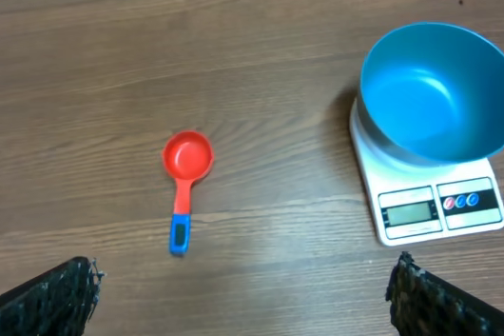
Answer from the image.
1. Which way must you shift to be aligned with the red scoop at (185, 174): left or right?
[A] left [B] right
A
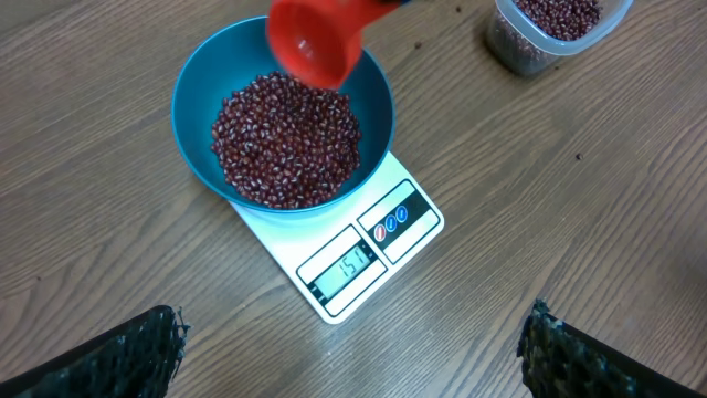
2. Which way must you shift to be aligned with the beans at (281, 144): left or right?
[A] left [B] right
A
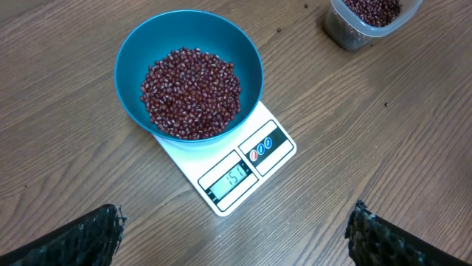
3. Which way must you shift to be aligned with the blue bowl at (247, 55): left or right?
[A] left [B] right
B
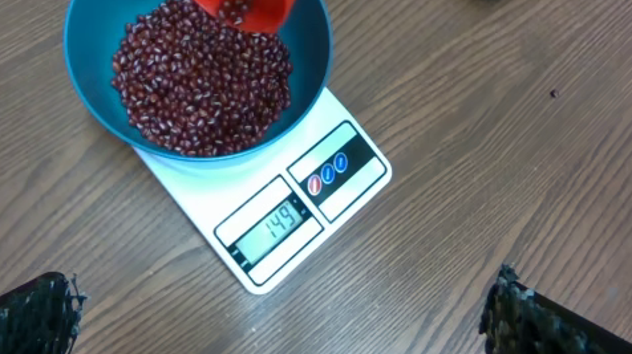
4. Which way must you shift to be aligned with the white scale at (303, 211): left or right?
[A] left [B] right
B
